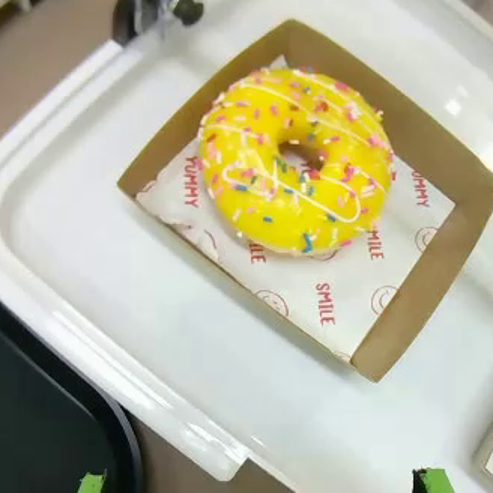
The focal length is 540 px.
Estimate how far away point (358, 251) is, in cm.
27.1
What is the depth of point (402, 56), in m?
0.306
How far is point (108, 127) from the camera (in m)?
0.255
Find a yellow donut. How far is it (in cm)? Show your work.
Pixel: (290, 209)
Endpoints: (202, 161), (391, 161)
Apparent size = 391 - 202 = 189 px
Actual size ≈ 8.9 cm
Depth = focal length * actual size / apparent size = 540 * 8.9 / 189 = 25.4 cm
